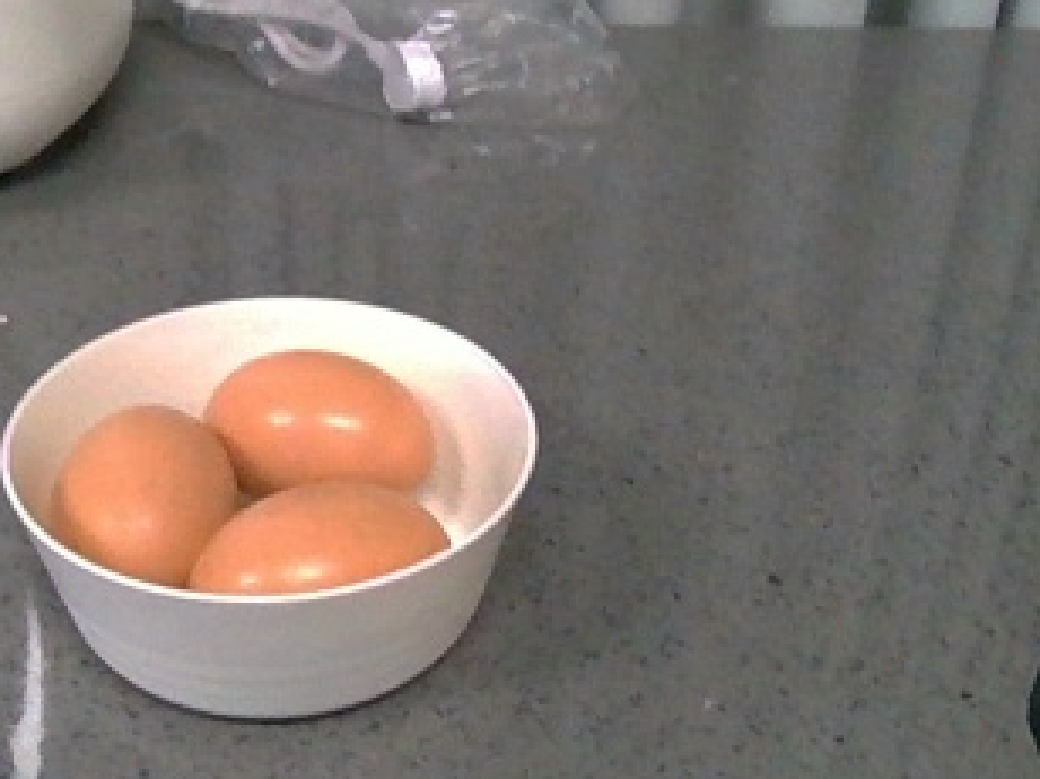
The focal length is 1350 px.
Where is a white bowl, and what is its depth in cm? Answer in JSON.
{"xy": [337, 648], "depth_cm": 27.1}
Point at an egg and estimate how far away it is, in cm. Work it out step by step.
Position in the image: (323, 536)
Opposite edges: (199, 560), (428, 514)
Apparent size = sqrt((428 - 199)^2 + (560 - 514)^2) = 234 px
Real size: about 5.0 cm
Distance = focal length * real size / apparent size = 1350 * 5.0 / 234 = 28.8 cm
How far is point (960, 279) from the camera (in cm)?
46.6
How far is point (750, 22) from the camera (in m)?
0.738
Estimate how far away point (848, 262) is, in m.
0.481
